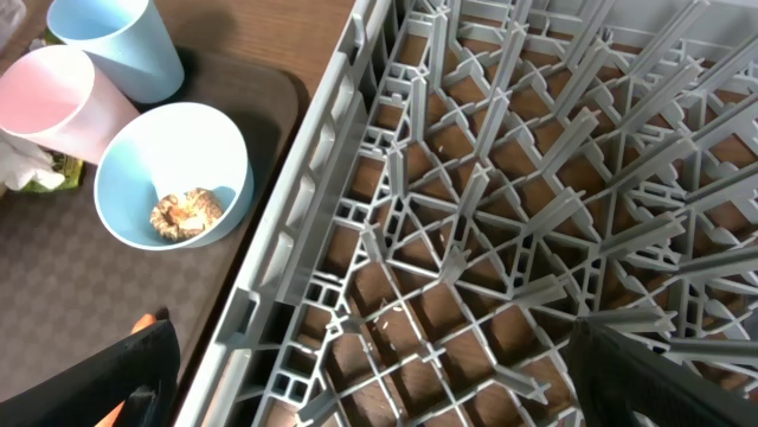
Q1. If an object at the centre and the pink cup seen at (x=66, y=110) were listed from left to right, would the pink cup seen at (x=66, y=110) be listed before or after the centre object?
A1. Before

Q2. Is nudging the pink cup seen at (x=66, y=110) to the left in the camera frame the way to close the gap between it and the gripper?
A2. No

